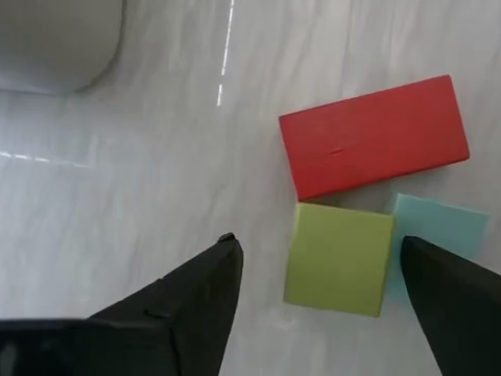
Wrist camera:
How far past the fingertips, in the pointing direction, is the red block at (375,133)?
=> 1.7 centimetres
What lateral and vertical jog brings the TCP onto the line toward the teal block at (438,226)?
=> right 3.8 centimetres, then up 0.6 centimetres
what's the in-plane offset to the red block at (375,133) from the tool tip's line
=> right 1.7 centimetres, then up 3.5 centimetres
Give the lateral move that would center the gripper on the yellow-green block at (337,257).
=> right 0.3 centimetres
